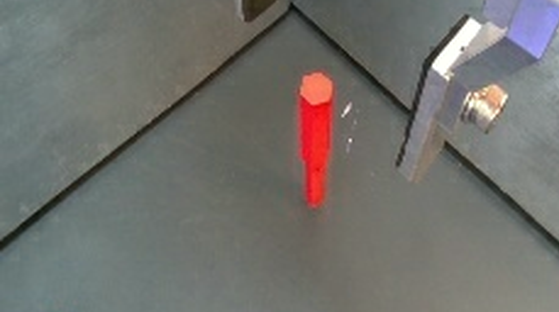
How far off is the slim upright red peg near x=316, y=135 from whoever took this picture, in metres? 0.26 metres
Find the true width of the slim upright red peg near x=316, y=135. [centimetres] 2 centimetres
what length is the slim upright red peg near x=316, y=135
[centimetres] 10 centimetres
